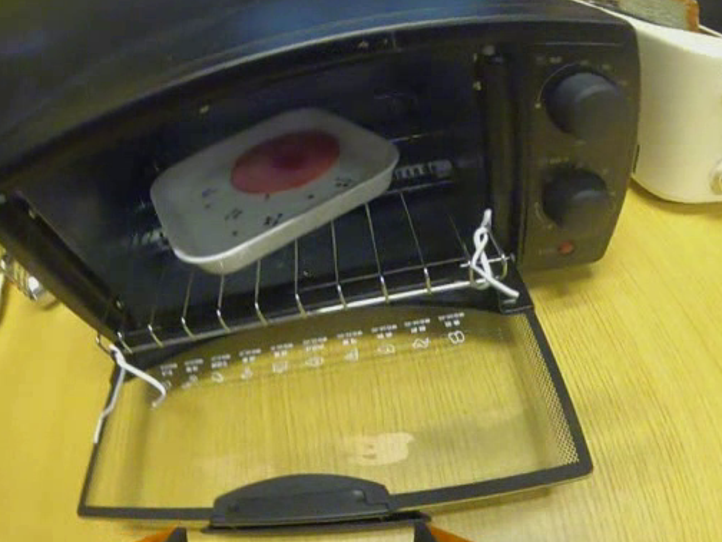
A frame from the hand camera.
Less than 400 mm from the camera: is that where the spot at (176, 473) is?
Yes
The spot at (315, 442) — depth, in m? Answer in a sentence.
The spot at (315, 442) has a depth from the camera of 0.224 m.
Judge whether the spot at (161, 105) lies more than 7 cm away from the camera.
Yes
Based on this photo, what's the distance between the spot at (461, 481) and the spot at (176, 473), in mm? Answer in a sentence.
The distance from the spot at (461, 481) to the spot at (176, 473) is 154 mm.
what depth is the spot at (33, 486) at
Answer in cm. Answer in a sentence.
The estimated depth of the spot at (33, 486) from the camera is 21.3 cm.
